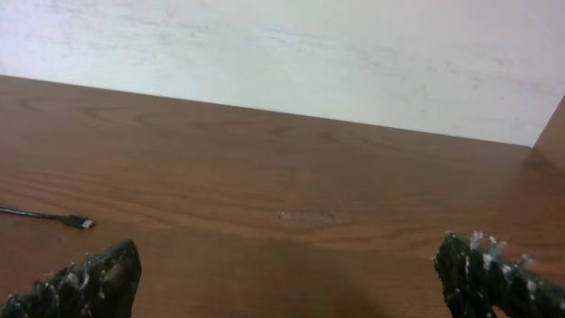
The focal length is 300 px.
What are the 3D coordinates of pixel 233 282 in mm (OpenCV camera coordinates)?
(-44, 112, 271)

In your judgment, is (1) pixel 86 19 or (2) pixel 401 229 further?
(1) pixel 86 19

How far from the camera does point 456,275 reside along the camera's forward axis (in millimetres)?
86

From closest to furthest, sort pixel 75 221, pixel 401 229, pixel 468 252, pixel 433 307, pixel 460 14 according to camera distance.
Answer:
pixel 468 252 < pixel 433 307 < pixel 75 221 < pixel 401 229 < pixel 460 14

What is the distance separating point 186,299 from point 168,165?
0.204 m

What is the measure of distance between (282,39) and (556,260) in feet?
1.623

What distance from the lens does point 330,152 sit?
50.0 cm

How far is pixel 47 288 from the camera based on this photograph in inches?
2.54

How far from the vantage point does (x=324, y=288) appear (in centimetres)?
28.0

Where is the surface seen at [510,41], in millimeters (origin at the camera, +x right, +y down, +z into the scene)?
(408, -211, 531)

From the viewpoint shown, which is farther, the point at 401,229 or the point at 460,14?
the point at 460,14

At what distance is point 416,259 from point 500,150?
0.420 metres

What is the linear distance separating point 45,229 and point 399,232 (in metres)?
0.380

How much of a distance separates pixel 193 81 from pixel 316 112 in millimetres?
248

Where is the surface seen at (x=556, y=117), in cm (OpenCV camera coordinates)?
(54.2, -8.2, 58.8)

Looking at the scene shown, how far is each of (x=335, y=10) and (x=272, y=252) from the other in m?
0.416

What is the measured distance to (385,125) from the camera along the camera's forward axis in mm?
619

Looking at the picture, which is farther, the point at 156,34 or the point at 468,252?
the point at 156,34

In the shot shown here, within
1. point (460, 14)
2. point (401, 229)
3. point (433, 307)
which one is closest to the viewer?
point (433, 307)

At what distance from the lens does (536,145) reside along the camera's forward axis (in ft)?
2.045

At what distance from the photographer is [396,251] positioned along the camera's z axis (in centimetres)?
33.1

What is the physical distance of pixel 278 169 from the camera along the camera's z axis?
1.430 feet

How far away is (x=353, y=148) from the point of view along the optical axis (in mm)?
520
